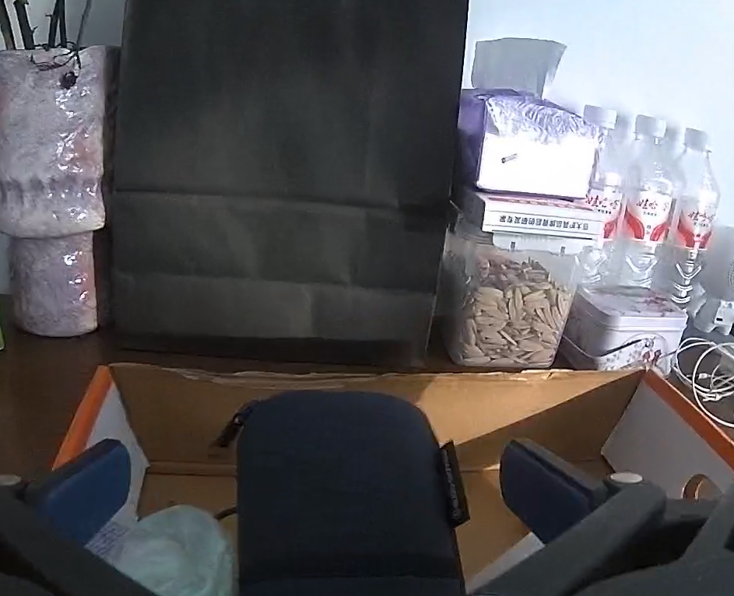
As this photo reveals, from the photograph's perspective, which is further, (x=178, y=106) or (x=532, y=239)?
(x=532, y=239)

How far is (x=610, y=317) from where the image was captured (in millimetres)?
459

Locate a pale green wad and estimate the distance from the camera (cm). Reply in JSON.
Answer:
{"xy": [184, 553], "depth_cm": 16.0}

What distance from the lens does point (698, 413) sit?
0.955 ft

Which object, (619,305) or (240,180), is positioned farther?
(619,305)

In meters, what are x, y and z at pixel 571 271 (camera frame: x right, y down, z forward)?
(0.169, -0.022, 0.460)

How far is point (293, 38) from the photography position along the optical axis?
1.269ft

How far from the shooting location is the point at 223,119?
1.317 feet

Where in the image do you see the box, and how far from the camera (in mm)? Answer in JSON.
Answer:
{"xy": [725, 444], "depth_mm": 266}

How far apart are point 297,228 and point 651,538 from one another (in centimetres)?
37.5

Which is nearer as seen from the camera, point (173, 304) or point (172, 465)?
point (172, 465)

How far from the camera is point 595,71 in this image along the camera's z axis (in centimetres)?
51.0

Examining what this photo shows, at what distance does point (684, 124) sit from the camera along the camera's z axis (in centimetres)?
53.9

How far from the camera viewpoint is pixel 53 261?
42.1 centimetres

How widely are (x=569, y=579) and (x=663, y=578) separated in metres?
0.01

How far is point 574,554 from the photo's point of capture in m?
0.07

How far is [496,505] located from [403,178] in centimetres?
23.7

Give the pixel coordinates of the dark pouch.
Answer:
(344,499)

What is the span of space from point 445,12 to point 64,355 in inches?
15.39

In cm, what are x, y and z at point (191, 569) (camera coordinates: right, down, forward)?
(-5.2, 8.2, 15.6)
